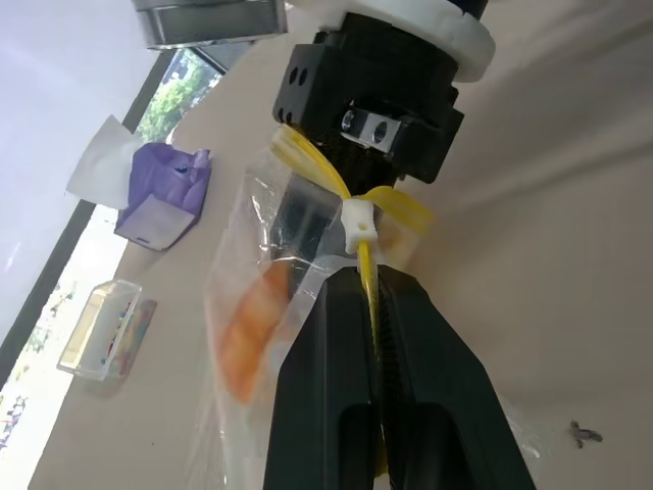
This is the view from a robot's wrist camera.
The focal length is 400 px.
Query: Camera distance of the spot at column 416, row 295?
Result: around 7.8 centimeters
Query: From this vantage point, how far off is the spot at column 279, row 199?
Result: around 15.2 centimeters
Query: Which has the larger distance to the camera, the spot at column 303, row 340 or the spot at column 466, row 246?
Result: the spot at column 466, row 246
